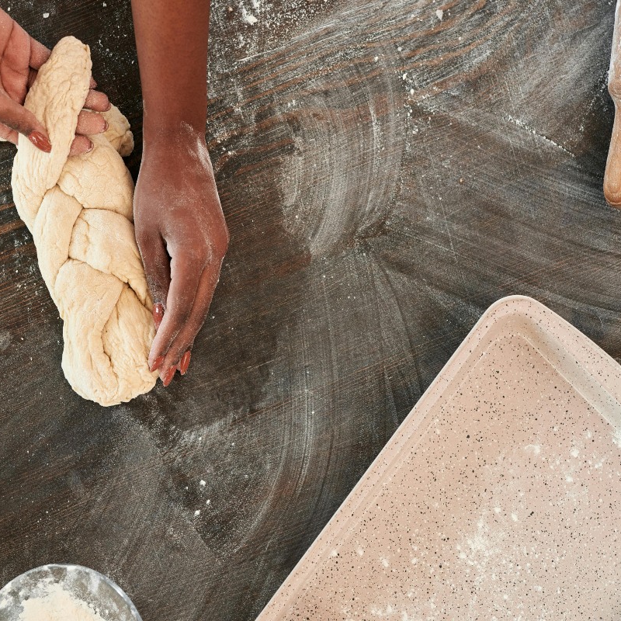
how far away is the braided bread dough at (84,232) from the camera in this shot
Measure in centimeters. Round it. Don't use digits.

fifty-one centimetres

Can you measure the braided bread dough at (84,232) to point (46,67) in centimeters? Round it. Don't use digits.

eleven centimetres

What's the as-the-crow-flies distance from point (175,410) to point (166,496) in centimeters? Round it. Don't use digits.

six centimetres

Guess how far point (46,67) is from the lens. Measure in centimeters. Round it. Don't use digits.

fifty-two centimetres

